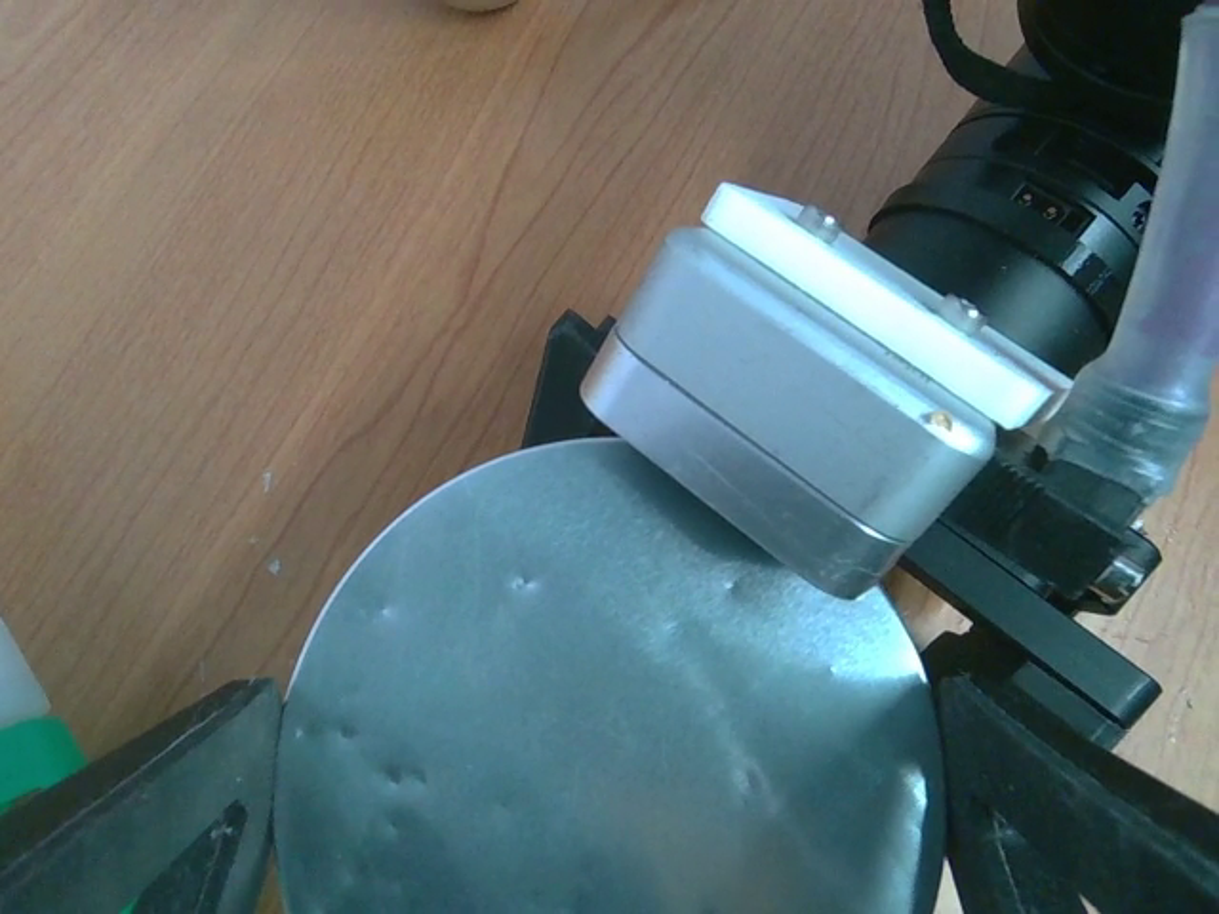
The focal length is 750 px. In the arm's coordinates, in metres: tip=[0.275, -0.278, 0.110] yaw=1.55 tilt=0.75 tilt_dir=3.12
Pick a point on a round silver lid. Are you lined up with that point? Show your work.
Round silver lid: at (568, 699)
Going straight down, the gripper lands at: (607, 729)
Gap right in the picture: about -0.005 m
Gap up in the picture: about 0.004 m
Picture right, in the arm's axes = (cos(yaw), sin(yaw)) = (cos(1.55), sin(1.55)) = (0.021, 1.000)
Picture up, in the arm's axes = (-sin(yaw), cos(yaw)) = (-1.000, 0.021)
Move = gap right * picture right + gap up * picture up = -0.005 * (0.021, 1.000) + 0.004 * (-1.000, 0.021) = (-0.004, -0.005) m
Goal = tip + move = (0.275, -0.278) + (-0.004, -0.005) = (0.271, -0.283) m
Distance to move = sqrt((-0.004)^2 + (-0.005)^2) = 0.006 m
Lined up (within 0.02 m)? 0.006 < 0.02, so yes
